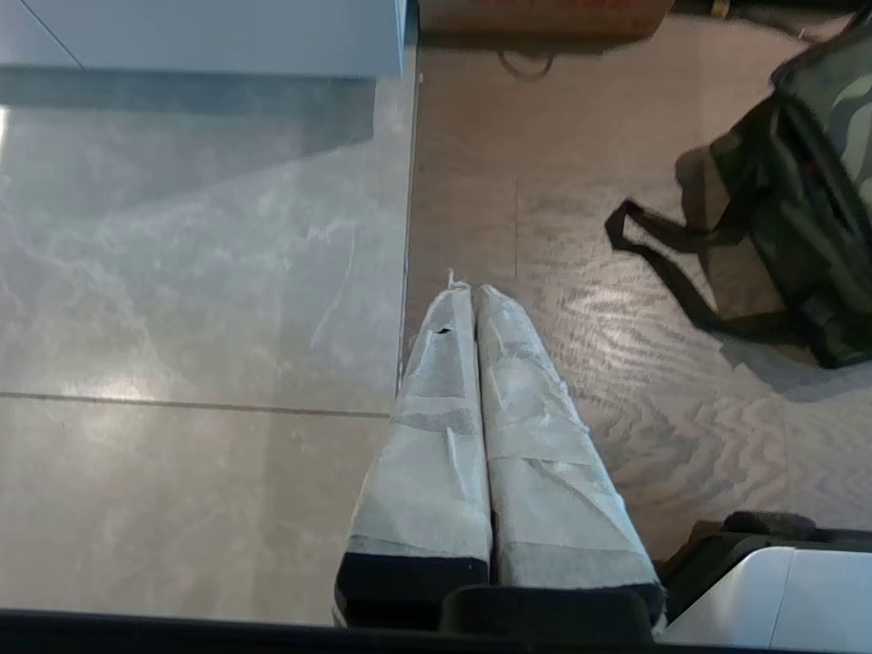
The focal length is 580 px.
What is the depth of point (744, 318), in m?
0.65
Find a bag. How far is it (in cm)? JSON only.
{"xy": [857, 160], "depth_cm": 52.2}
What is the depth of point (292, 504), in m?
0.61
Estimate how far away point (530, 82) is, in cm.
70.8
